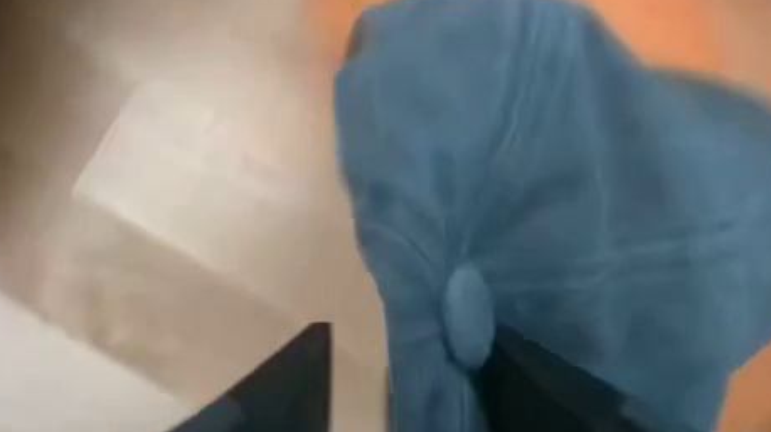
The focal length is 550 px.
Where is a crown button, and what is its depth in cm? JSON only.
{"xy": [463, 308], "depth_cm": 11.1}
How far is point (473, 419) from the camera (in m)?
0.107
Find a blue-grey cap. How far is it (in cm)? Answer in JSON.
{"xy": [581, 216], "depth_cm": 13.6}
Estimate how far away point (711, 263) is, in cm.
15.1
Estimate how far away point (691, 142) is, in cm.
14.9
